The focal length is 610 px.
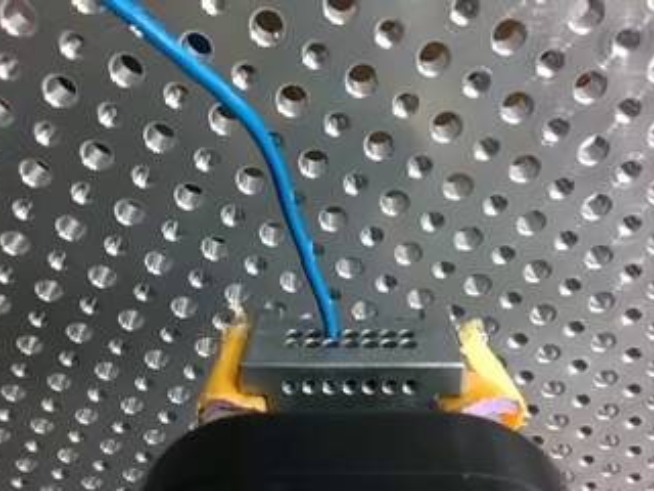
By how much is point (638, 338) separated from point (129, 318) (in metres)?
0.186

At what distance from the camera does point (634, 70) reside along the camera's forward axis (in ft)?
0.554

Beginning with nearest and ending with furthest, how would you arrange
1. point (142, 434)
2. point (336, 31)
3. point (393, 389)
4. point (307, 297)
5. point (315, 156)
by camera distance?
1. point (393, 389)
2. point (336, 31)
3. point (315, 156)
4. point (307, 297)
5. point (142, 434)

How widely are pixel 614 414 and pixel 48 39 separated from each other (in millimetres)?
242

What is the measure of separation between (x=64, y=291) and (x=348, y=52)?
0.125 meters

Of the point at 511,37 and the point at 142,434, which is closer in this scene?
the point at 511,37

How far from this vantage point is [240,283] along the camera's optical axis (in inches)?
8.26

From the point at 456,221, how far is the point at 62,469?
0.200 metres

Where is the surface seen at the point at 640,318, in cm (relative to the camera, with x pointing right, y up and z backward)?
(11.3, -2.6, -21.9)

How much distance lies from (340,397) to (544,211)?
4.40 inches

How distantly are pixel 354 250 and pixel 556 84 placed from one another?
0.078 m

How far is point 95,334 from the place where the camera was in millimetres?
223

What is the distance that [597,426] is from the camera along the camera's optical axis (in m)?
0.252

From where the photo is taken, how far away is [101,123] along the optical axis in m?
0.177

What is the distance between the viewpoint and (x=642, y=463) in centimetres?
26.7

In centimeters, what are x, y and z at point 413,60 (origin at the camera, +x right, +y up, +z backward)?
(2.3, 5.0, -16.7)

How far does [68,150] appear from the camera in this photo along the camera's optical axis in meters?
0.182

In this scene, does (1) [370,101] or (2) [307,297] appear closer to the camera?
(1) [370,101]

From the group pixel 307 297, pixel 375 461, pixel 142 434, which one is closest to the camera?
pixel 375 461

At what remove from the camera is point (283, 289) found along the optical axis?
0.693 feet

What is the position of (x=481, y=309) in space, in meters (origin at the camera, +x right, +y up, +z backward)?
(0.055, -0.023, -0.217)

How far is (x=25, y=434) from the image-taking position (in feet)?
0.831

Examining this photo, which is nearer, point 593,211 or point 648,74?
point 648,74
